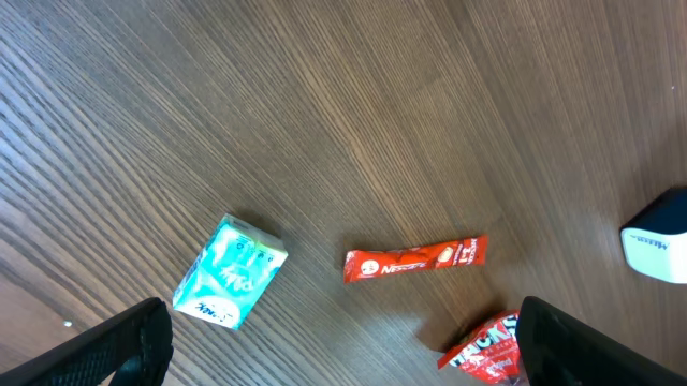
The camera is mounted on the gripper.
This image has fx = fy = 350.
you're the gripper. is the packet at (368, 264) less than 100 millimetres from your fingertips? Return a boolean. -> False
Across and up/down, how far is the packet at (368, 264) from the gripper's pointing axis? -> Right by 21 millimetres and down by 113 millimetres
